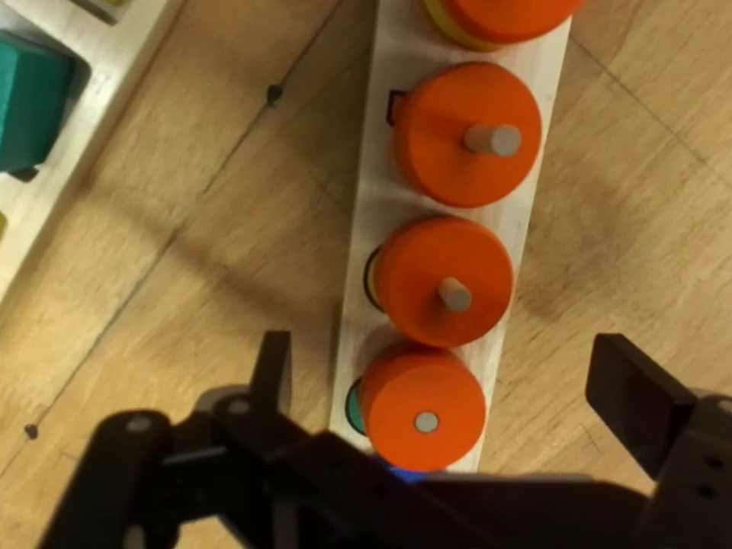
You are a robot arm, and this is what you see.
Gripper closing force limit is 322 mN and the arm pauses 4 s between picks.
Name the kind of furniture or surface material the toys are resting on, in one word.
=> Wood
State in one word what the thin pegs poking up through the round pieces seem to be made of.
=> Wood
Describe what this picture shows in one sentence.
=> A dark gripper is positioned over a long pale board with orange round pieces stacked on pegs, with part of another board holding a green block at the left.
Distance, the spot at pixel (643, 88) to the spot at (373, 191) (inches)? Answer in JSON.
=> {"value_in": 3.6}
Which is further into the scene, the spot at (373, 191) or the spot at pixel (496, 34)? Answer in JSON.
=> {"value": "spot at (373, 191)"}
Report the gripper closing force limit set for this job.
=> 322 mN
